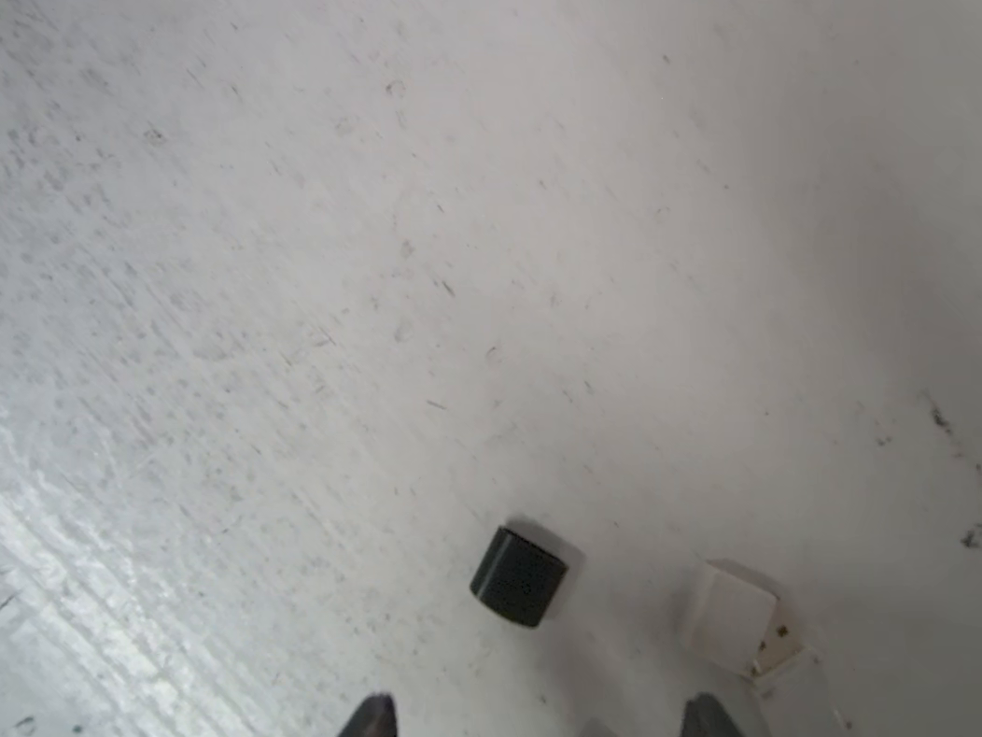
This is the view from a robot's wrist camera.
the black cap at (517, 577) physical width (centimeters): 1.6
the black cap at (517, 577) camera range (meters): 0.133
